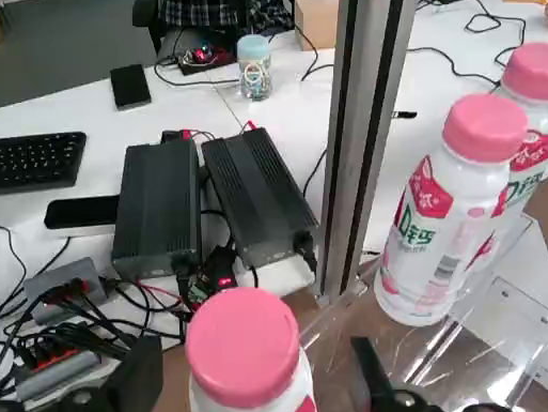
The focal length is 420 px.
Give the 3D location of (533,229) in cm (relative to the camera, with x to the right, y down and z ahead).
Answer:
(24.4, 2.2, 38.3)

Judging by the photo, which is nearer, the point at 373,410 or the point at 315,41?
the point at 373,410

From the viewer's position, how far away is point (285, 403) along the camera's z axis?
0.491ft

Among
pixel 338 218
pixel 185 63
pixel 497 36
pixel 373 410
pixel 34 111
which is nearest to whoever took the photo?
pixel 373 410

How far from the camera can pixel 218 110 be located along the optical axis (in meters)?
0.895

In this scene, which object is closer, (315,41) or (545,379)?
(545,379)

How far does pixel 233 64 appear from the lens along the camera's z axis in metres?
1.018

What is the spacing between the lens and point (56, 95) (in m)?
0.956

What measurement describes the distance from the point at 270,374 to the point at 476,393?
459 millimetres

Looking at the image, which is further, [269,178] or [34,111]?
[34,111]

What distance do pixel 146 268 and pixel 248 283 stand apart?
14.8cm

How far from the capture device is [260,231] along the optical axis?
0.600 meters

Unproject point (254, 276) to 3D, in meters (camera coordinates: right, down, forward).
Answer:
(-0.029, 0.105, 0.618)

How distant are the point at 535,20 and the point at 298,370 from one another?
52.23 inches

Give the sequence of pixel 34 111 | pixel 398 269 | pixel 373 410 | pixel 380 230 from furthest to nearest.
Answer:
pixel 34 111 → pixel 380 230 → pixel 398 269 → pixel 373 410

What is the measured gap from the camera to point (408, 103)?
901 millimetres

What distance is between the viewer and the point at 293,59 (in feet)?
3.358

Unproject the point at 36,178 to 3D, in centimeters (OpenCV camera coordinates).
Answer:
(-42.9, -5.0, 75.1)

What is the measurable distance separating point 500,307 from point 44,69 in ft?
8.645

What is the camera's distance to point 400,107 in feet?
2.918

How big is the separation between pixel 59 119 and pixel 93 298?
491 millimetres

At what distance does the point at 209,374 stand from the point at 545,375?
0.500 metres

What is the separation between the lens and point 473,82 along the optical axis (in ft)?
3.090
